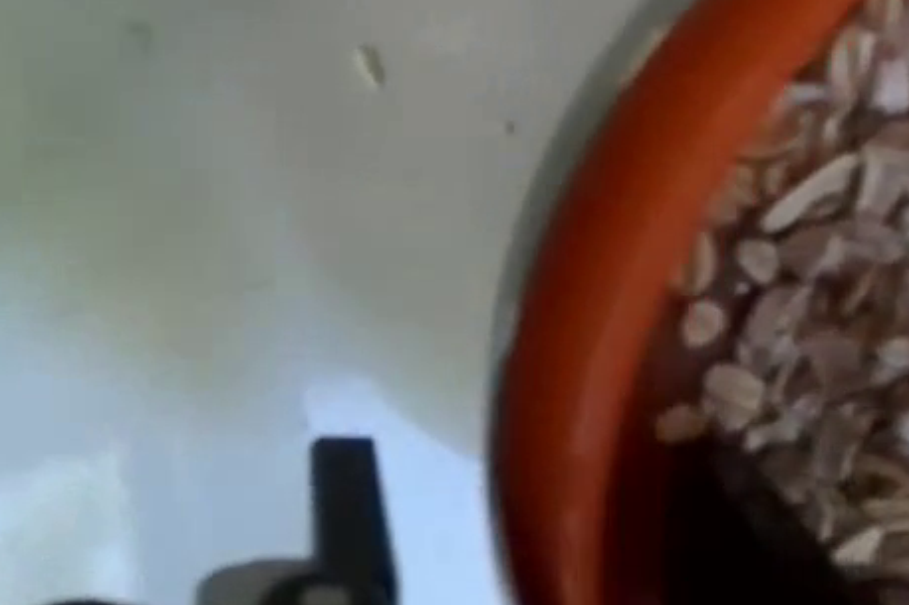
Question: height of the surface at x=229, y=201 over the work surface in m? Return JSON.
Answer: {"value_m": 0.00}

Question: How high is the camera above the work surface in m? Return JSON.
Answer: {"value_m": 0.18}

